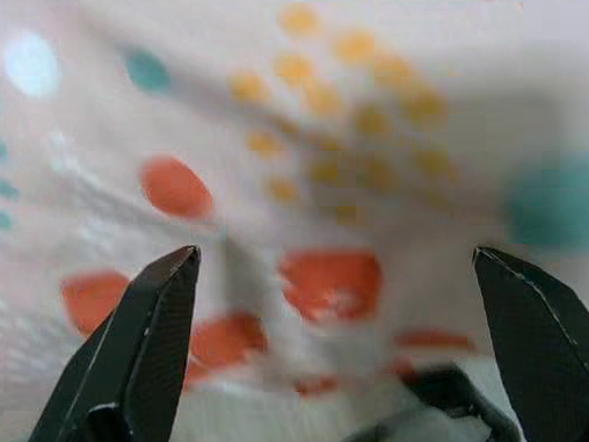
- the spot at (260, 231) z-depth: 140 millimetres
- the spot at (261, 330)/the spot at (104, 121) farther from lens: the spot at (261, 330)
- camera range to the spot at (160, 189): 136 millimetres
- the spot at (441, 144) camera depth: 98 millimetres
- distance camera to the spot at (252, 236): 142 millimetres
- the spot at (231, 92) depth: 106 millimetres
